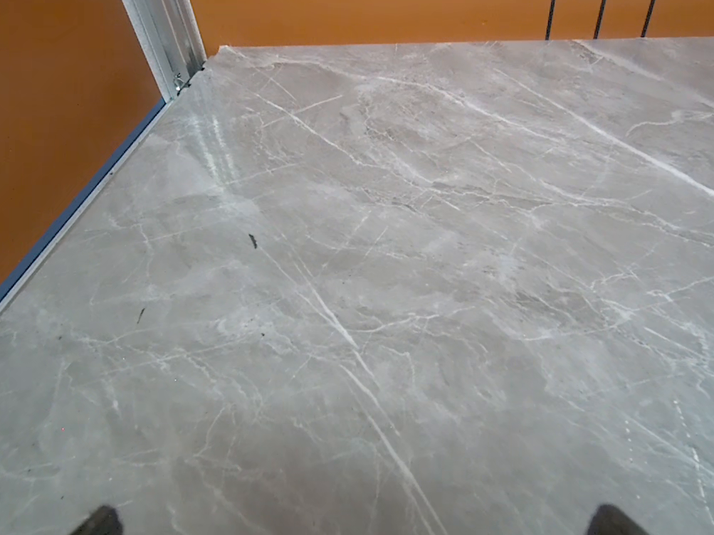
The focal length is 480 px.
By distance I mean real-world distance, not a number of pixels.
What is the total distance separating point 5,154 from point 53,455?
0.213 meters

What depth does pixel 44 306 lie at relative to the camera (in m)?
0.251

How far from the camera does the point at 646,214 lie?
242mm

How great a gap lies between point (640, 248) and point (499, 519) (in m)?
0.141

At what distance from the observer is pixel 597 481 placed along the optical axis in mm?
164

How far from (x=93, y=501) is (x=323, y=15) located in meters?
0.391

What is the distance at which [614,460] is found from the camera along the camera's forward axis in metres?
0.168

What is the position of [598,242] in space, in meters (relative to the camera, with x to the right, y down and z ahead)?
(0.118, -0.012, 0.234)

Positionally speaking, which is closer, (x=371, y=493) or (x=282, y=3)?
(x=371, y=493)

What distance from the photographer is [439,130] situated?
12.31 inches

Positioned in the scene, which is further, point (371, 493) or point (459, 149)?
point (459, 149)

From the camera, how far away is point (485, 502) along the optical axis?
0.164 m

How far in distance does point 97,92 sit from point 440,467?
37.9 centimetres

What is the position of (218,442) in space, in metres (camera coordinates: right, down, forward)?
(-0.055, 0.064, 0.189)

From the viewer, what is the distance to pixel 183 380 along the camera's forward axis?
21.0 centimetres

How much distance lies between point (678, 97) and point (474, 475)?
0.273m

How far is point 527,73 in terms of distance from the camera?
1.138ft

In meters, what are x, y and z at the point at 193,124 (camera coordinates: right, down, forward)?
(-0.121, -0.099, 0.353)

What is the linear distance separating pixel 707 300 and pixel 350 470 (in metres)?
0.166

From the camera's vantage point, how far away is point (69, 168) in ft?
1.188

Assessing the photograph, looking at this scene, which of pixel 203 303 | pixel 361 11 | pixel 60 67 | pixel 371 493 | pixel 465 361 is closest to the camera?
pixel 371 493

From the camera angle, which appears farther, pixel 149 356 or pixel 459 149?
pixel 459 149

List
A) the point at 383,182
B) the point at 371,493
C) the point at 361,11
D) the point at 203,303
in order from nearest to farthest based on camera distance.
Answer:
the point at 371,493
the point at 203,303
the point at 383,182
the point at 361,11
